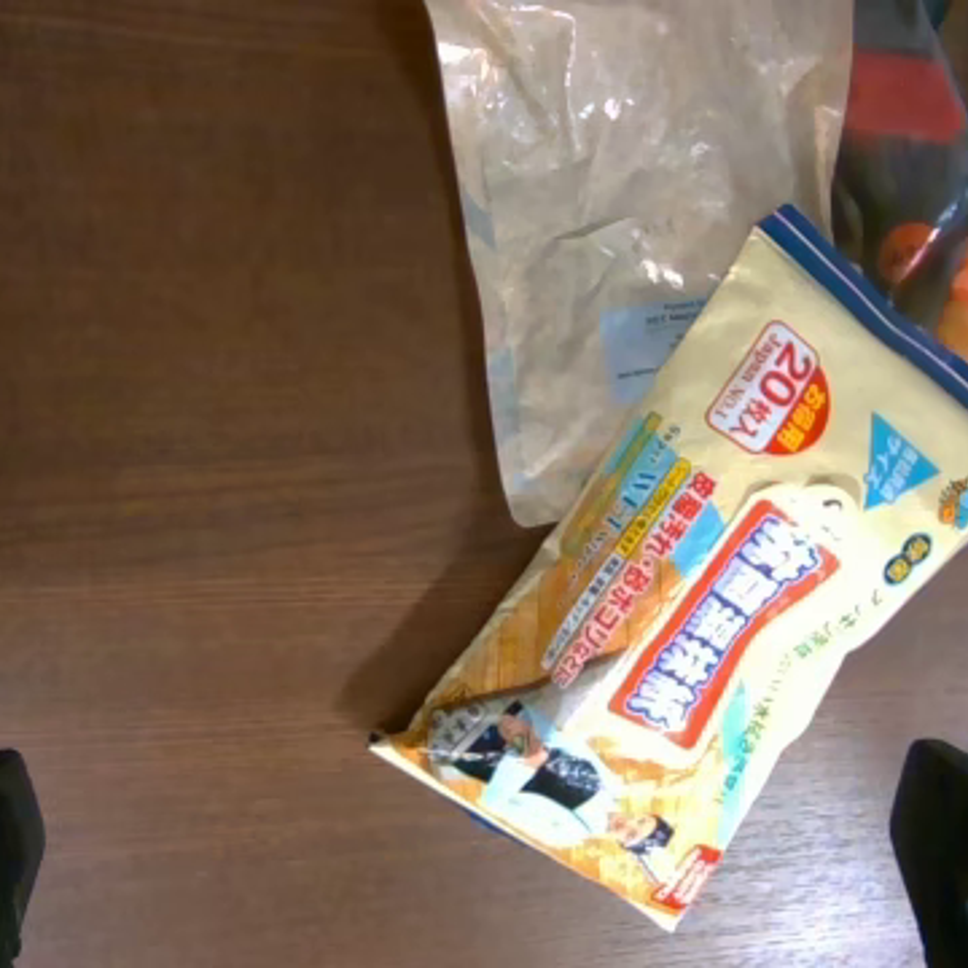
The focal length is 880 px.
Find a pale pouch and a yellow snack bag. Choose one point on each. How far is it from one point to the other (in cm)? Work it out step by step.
Pale pouch: pixel (641, 108), depth ≈ 28.5 cm
Yellow snack bag: pixel (821, 458), depth ≈ 27.4 cm
Offset in the image plane ≈ 12.7 cm
Depth offset = 28.5 − 27.4 = 1.1 cm
Total distance = √(offset in the image plane² + depth offset²) = √(12.7² + 1.1²) = 12.7 cm
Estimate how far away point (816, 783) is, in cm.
34.4
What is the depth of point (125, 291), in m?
0.287
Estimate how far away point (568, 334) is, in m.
0.296
